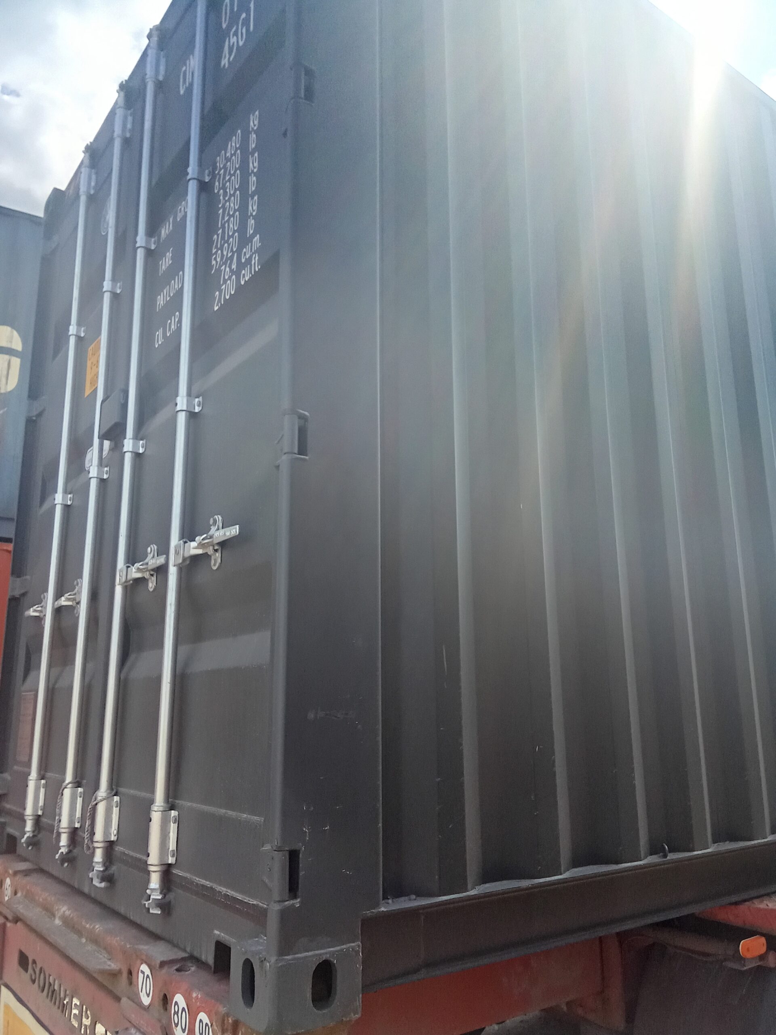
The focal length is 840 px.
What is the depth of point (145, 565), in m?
2.313
